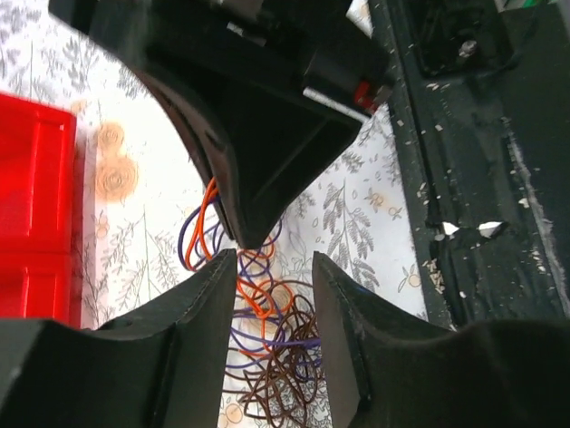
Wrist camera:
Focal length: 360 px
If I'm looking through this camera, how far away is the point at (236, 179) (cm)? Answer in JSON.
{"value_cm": 12.8}
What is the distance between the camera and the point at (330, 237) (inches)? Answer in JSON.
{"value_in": 10.5}
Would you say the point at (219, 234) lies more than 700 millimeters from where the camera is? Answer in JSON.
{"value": false}
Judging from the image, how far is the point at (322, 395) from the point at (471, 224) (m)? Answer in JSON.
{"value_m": 0.161}
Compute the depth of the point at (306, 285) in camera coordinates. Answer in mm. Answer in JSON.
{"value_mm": 255}
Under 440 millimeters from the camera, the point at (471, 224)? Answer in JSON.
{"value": true}
